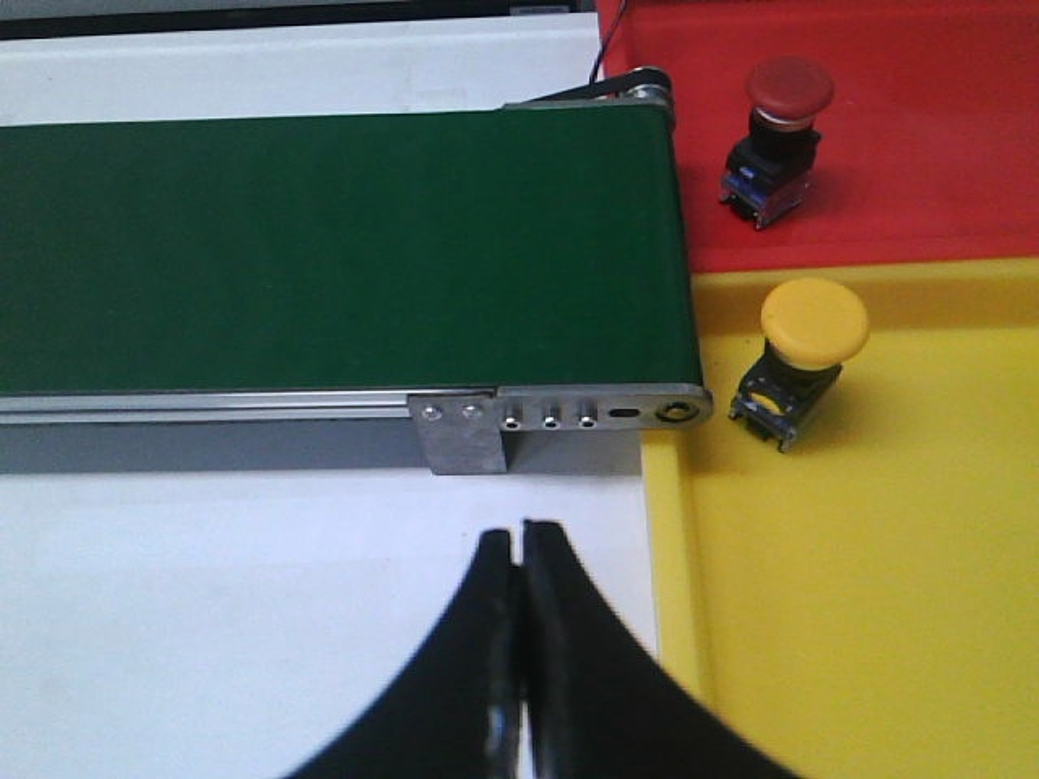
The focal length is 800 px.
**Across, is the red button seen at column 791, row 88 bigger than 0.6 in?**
yes

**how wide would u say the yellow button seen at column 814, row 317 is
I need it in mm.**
Around 37 mm across.

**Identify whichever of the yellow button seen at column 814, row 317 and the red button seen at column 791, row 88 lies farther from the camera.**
The red button is more distant.

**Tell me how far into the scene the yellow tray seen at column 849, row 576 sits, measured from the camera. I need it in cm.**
Its depth is about 32.0 cm.

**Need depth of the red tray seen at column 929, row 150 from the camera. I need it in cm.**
44.0 cm, roughly.

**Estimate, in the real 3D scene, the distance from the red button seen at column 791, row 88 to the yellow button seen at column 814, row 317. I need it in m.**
Best guess: 0.126 m.

